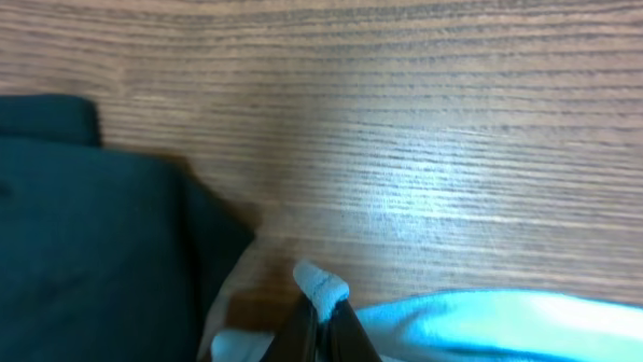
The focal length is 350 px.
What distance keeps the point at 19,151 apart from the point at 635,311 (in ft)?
0.875

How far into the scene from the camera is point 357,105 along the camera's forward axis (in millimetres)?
153

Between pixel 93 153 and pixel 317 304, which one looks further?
pixel 93 153

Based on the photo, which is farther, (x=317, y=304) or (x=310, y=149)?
(x=310, y=149)

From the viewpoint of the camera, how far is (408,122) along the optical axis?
0.499ft

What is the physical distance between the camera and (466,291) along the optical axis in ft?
0.490

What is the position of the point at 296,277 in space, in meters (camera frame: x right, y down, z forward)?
(-0.010, 0.041, 0.147)

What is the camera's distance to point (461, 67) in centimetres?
15.3

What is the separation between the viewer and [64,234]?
0.139 metres

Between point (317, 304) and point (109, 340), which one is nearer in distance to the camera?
point (317, 304)

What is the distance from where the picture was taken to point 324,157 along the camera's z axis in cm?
15.2

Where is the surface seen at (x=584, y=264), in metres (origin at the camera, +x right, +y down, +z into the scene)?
(0.114, 0.036, 0.149)

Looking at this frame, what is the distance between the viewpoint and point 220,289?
15.0 centimetres

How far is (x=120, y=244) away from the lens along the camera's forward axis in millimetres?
135

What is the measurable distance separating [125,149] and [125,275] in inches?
2.15

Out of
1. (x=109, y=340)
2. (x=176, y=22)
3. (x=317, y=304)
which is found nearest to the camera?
(x=317, y=304)

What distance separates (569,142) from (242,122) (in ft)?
0.468

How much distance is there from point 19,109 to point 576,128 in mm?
237

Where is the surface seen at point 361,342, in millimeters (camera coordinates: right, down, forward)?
(8, 30, 66)

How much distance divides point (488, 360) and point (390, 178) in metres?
0.086

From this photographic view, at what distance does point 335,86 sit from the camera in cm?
15.3

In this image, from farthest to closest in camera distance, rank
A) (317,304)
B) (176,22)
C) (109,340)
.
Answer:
(176,22), (109,340), (317,304)

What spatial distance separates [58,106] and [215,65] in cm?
6.6
